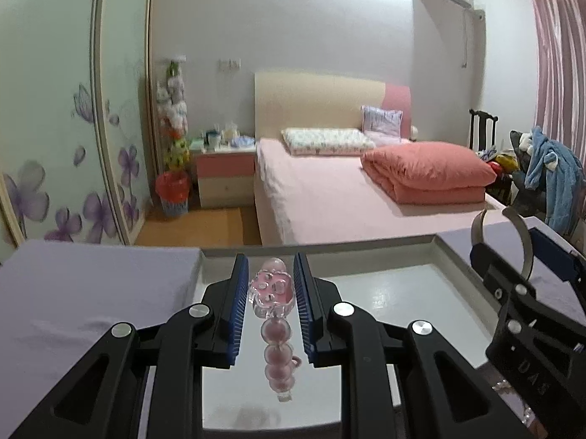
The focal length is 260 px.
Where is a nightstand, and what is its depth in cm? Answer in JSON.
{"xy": [226, 168], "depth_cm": 187.4}
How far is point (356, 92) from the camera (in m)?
2.007
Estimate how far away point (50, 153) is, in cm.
75.3
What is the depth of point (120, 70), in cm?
129.7
